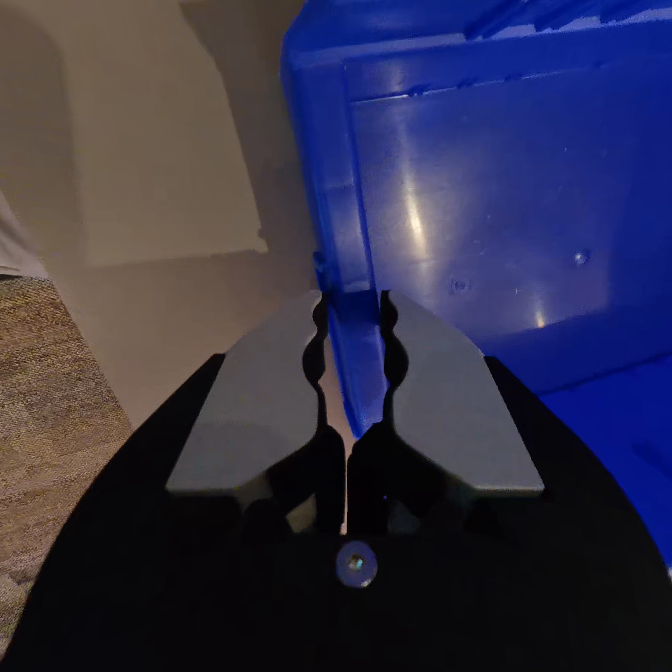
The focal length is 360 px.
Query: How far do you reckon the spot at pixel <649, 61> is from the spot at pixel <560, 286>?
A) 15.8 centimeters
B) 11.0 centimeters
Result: B
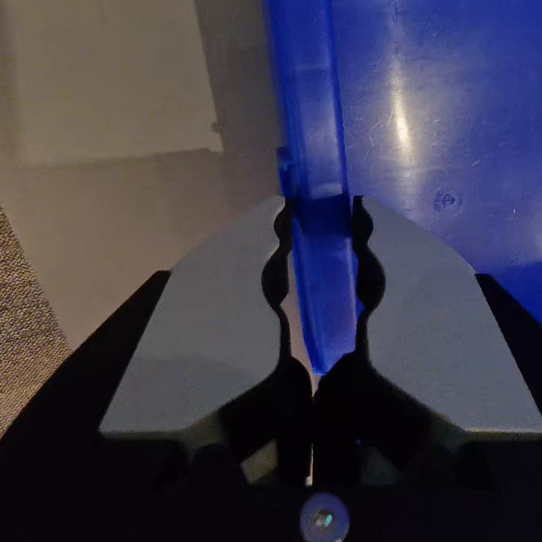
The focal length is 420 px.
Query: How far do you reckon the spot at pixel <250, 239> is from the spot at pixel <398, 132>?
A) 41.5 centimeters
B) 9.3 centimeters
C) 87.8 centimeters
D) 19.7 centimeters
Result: B
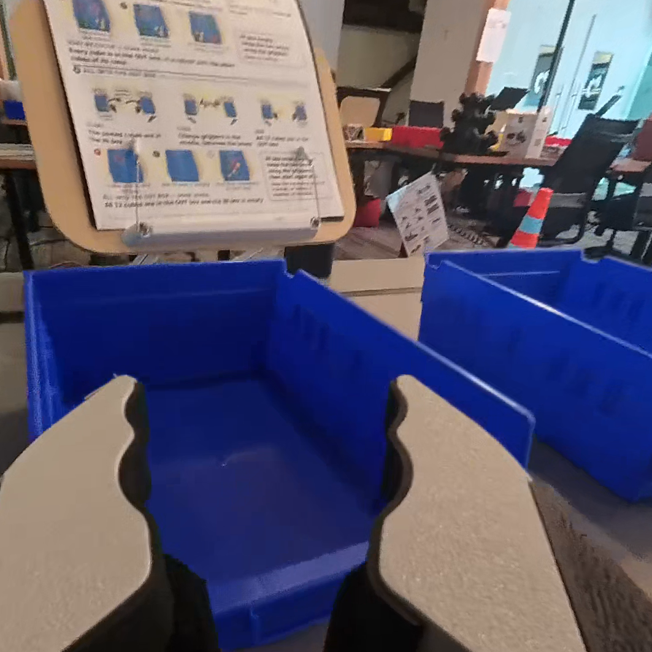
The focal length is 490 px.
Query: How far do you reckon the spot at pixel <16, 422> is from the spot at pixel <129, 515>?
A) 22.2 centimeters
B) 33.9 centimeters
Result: B
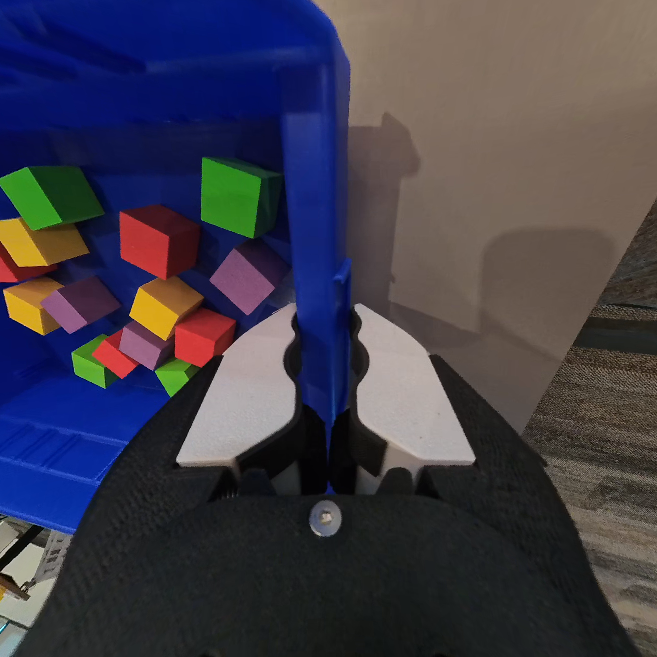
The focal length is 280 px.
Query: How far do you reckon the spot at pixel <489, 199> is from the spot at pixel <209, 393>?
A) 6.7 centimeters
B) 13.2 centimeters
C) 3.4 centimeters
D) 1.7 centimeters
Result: B
